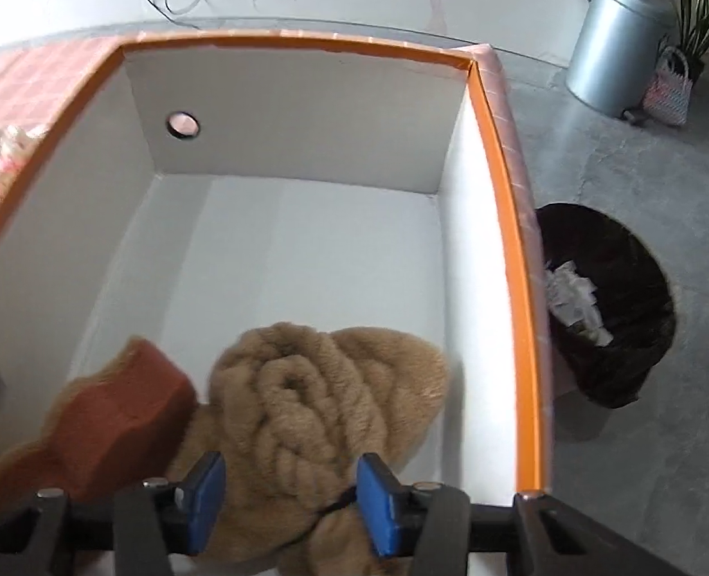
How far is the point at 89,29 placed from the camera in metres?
1.377

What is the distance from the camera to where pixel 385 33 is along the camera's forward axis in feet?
4.489

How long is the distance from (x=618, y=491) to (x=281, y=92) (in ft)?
2.409

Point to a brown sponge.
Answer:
[127, 405]

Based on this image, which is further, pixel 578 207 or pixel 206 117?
pixel 578 207

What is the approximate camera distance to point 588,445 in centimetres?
68.2

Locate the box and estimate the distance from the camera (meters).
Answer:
(506, 186), 0.195 meters

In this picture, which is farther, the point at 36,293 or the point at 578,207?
the point at 578,207

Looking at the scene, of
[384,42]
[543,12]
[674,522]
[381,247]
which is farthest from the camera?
[543,12]

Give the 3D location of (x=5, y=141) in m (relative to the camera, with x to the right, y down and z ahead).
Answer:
(-0.268, -0.128, 0.297)

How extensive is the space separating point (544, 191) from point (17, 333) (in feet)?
3.482

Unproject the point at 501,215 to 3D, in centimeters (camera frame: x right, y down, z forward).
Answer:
(6.2, -3.2, 19.6)

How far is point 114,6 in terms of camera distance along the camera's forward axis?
52.12 inches

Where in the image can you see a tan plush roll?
(320, 405)

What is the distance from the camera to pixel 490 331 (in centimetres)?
19.4

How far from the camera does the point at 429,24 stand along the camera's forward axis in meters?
1.359

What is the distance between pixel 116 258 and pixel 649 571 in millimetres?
311

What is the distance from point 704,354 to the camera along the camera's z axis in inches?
32.18

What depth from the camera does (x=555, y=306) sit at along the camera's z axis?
66.1cm

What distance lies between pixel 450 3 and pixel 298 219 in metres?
1.330
